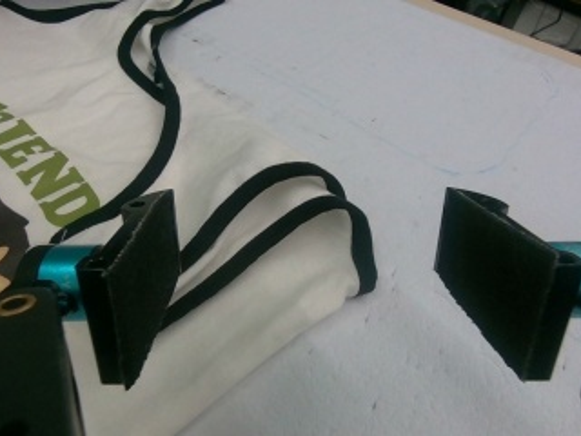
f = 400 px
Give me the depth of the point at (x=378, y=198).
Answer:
~8 inches
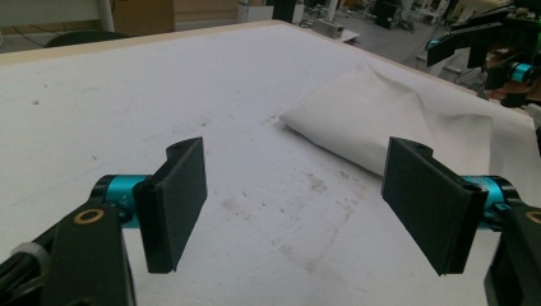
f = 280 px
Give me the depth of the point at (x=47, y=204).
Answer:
~7 inches
